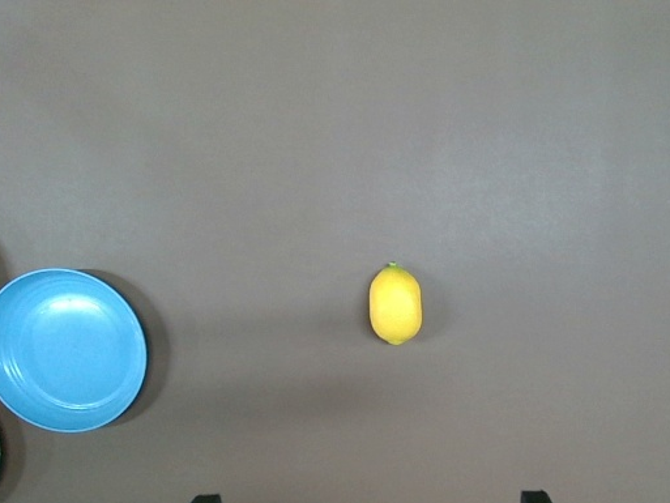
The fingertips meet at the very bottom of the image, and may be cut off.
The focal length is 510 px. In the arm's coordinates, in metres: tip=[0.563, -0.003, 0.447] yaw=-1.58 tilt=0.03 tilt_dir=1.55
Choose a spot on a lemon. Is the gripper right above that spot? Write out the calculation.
Lemon: at (393, 290)
Going straight down, the gripper lands at: (404, 328)
Offset right in the picture ≈ -0.010 m
Offset up in the picture ≈ 0.042 m
Picture right, in the arm's axes = (cos(yaw), sin(yaw)) = (cos(-1.58), sin(-1.58)) = (-0.009, -1.000)
Picture up, in the arm's axes = (-sin(yaw), cos(yaw)) = (1.000, -0.009)
Move = offset right × picture right + offset up × picture up = -0.010 × (-0.009, -1.000) + 0.042 × (1.000, -0.009) = (0.042, 0.010) m
Goal = tip + move = (0.563, -0.003) + (0.042, 0.010) = (0.605, 0.007) m
Distance to move = √(0.042² + 0.010²) = 0.043 m
Lined up (within 0.02 m)? 0.043 ≥ 0.02, so no
